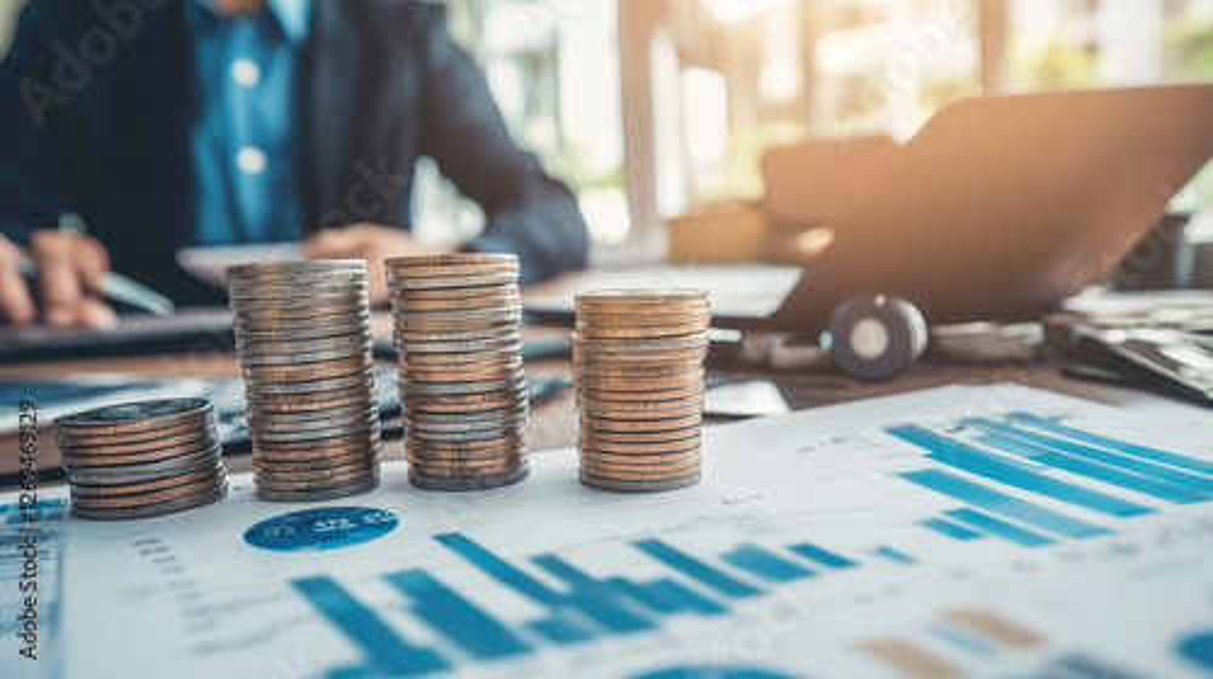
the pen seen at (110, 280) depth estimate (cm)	69
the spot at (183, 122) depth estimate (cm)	86
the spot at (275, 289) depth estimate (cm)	30
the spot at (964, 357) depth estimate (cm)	41
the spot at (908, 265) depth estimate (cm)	40
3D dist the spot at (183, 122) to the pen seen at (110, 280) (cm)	21
